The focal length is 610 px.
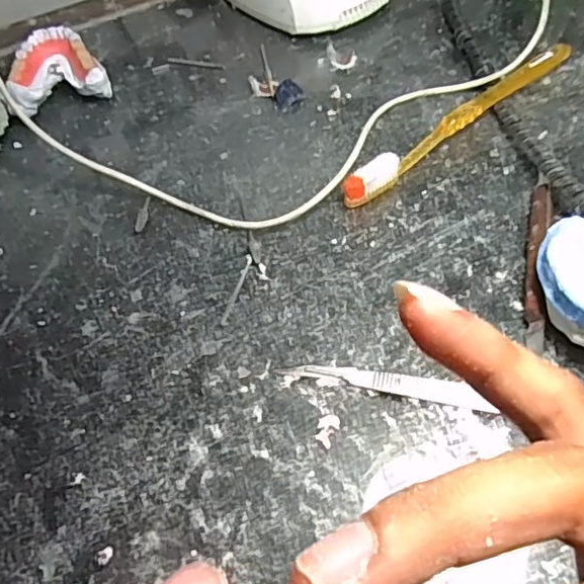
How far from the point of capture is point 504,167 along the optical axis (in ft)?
1.172

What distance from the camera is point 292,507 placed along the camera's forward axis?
0.261 metres

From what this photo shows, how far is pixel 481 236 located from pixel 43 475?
0.245m

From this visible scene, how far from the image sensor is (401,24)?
443 millimetres

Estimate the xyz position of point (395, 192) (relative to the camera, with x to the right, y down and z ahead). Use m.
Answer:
(0.060, -0.057, 0.351)

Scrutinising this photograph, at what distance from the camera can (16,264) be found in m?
0.344

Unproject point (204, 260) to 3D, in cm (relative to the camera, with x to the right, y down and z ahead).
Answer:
(-4.7, -1.7, 33.7)

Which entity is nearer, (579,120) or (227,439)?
(227,439)

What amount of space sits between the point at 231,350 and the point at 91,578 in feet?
0.366

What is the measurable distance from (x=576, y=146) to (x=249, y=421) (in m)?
0.253

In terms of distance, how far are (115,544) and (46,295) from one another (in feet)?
0.457

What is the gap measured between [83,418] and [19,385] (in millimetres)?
39

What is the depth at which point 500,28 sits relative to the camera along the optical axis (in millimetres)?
431

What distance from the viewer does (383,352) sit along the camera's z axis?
0.296 m

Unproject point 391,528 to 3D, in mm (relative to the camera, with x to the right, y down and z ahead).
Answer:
(16, 38, 100)

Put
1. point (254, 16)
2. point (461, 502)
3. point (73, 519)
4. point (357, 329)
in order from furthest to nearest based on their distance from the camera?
point (254, 16)
point (357, 329)
point (73, 519)
point (461, 502)

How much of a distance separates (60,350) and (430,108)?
10.38 inches

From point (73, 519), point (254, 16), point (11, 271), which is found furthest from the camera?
point (254, 16)

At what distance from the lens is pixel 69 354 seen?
310mm

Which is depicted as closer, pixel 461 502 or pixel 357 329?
pixel 461 502

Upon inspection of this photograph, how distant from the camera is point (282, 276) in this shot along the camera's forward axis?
32.5 cm

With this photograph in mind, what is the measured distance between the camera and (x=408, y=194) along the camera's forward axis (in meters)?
0.350

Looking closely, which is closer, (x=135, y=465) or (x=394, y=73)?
(x=135, y=465)
